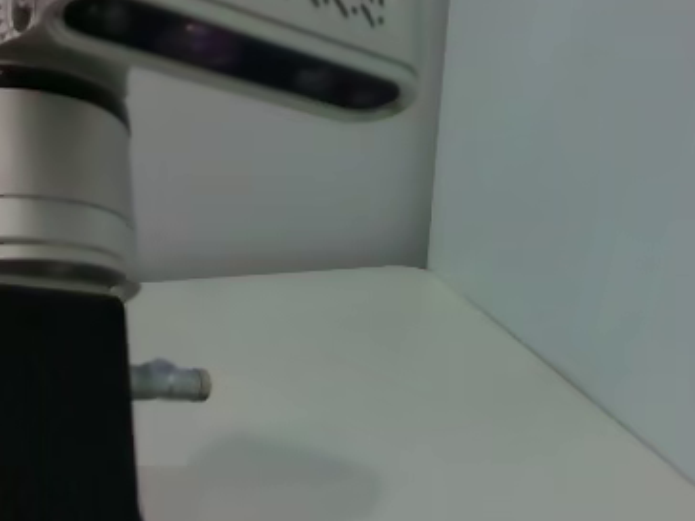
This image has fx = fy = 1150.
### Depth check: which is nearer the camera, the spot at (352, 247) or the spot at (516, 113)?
The spot at (516, 113).

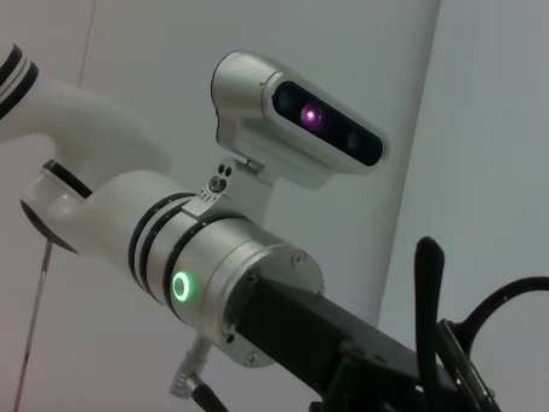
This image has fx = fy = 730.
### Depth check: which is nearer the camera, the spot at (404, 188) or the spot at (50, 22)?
The spot at (50, 22).

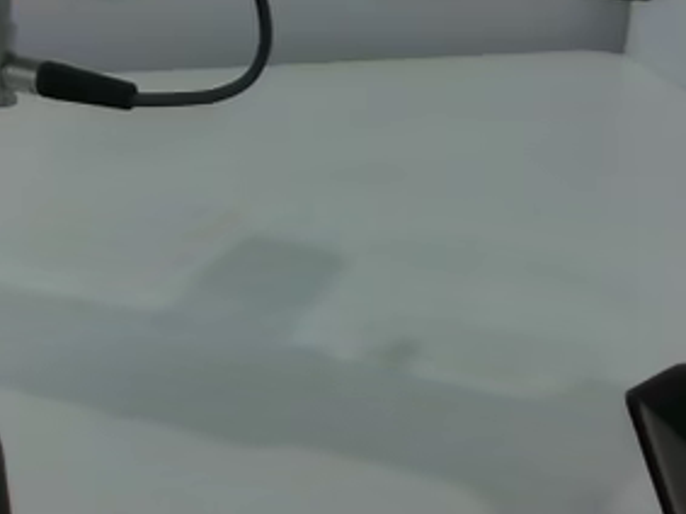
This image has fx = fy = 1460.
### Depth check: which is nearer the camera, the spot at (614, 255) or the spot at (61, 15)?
The spot at (614, 255).

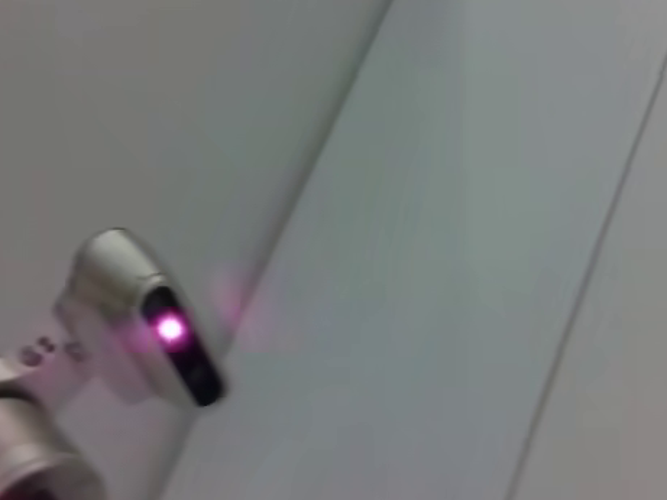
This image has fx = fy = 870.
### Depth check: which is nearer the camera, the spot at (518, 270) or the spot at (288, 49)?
The spot at (518, 270).

